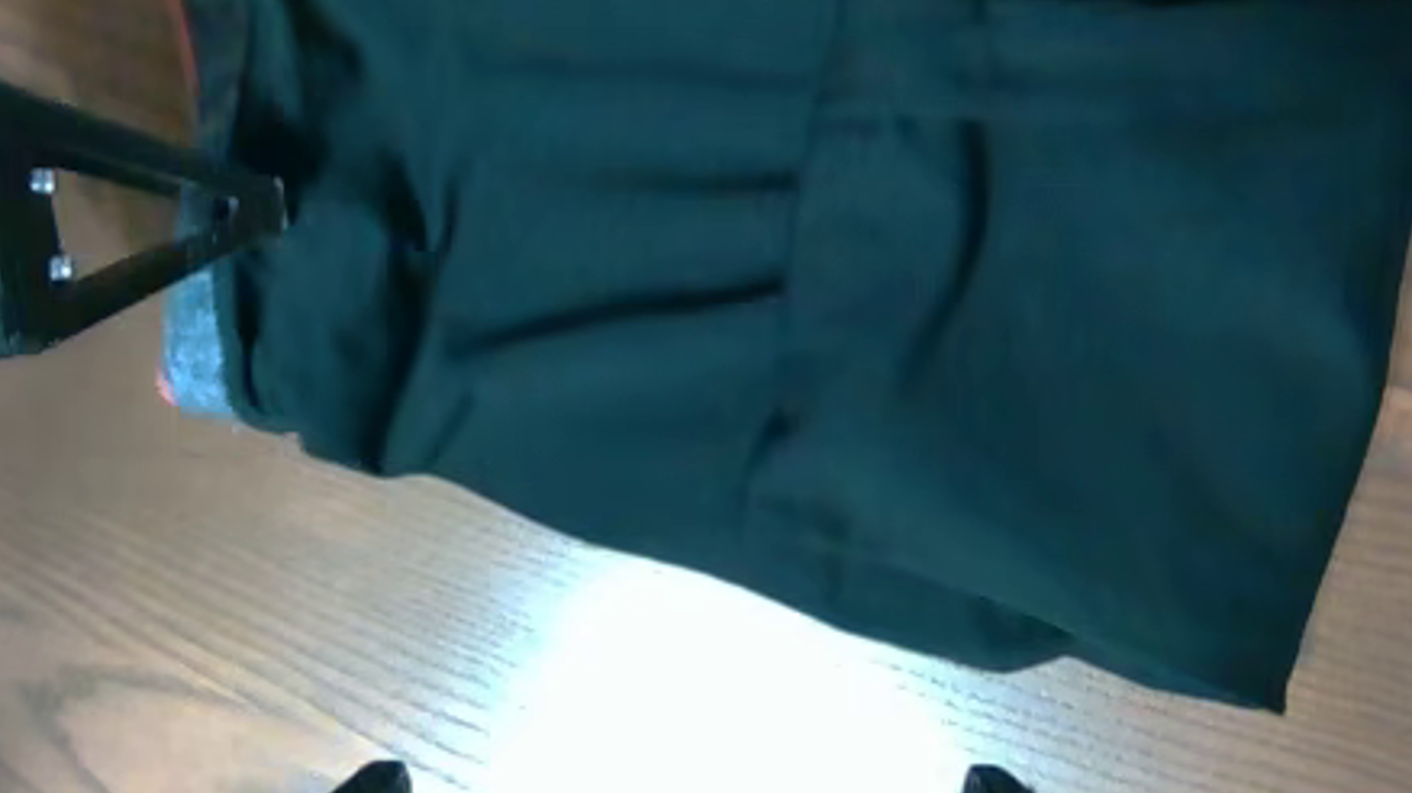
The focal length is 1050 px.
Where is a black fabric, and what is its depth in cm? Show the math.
Position in the image: (843, 249)
Edges: (220, 298), (1394, 298)
Size in pixels = 1394 − 220 = 1174 px
Actual size ≈ 33.2 cm
Distance from the camera = focal length × actual size / size in pixels = 1050 × 33.2 / 1174 = 29.7 cm
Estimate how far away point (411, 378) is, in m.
0.33
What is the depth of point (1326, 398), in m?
0.26
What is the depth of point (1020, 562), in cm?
27.3
